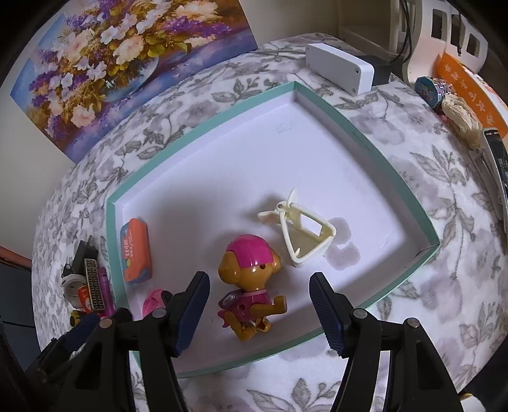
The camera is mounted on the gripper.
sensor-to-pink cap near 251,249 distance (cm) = 12.8
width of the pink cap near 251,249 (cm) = 2.4
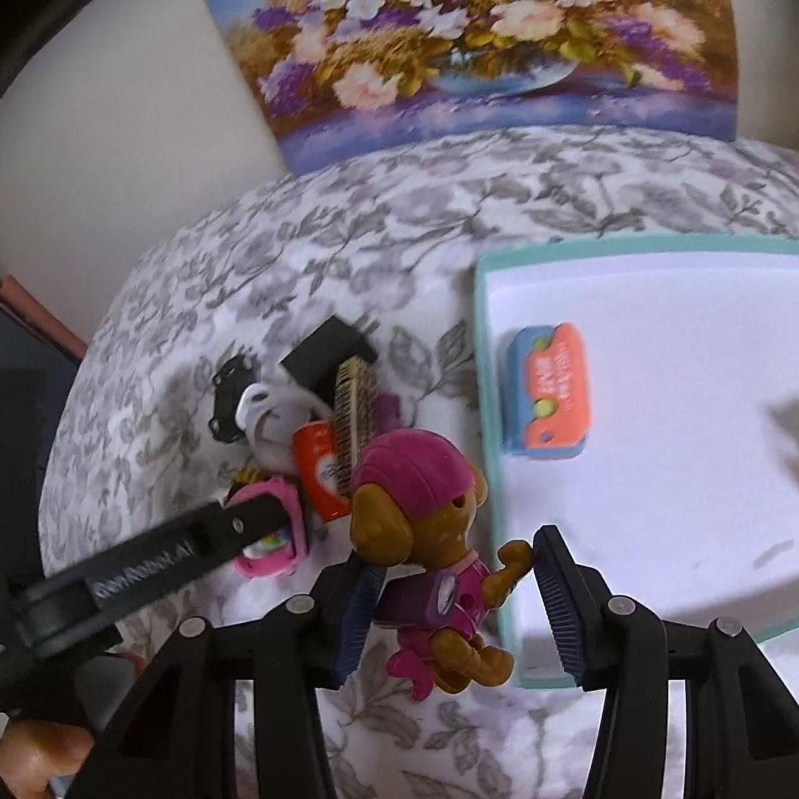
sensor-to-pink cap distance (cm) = 9.4
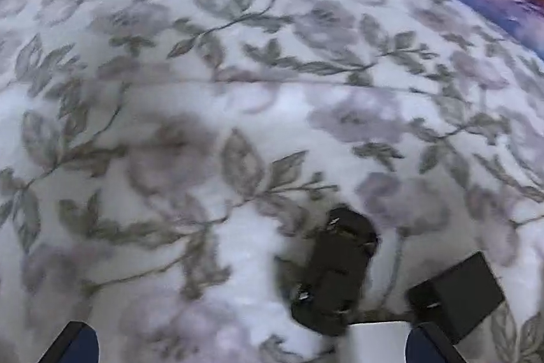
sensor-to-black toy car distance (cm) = 19.6
